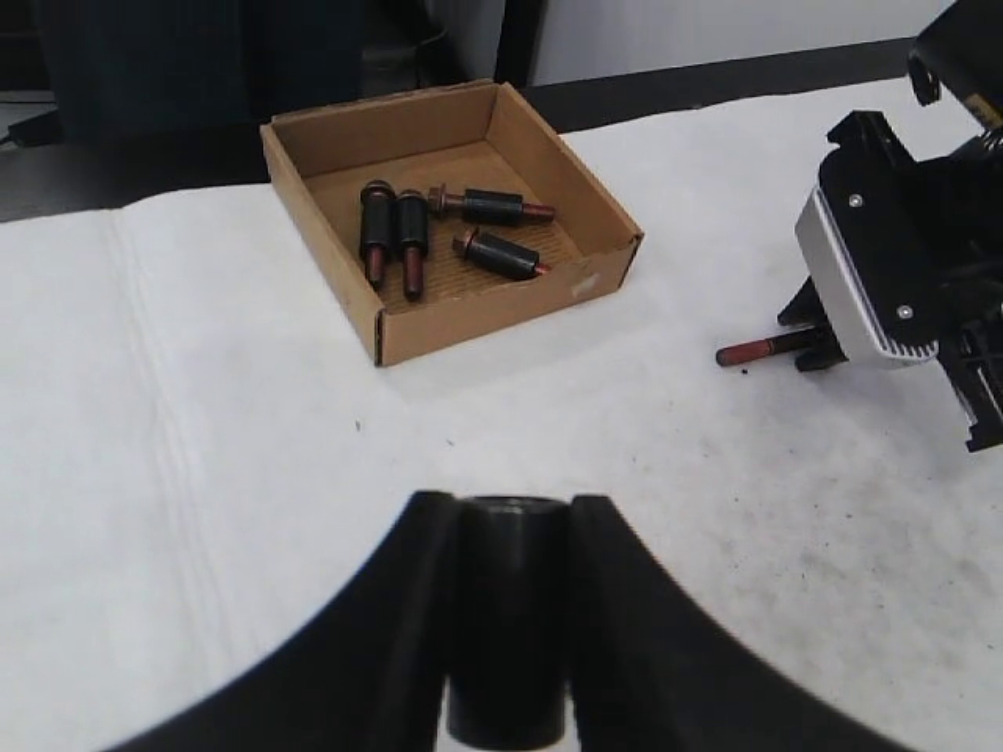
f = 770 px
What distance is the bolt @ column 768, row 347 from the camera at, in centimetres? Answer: About 41.1 centimetres
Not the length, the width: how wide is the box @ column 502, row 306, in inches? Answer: About 6.3 inches
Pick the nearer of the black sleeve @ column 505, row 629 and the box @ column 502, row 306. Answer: The black sleeve
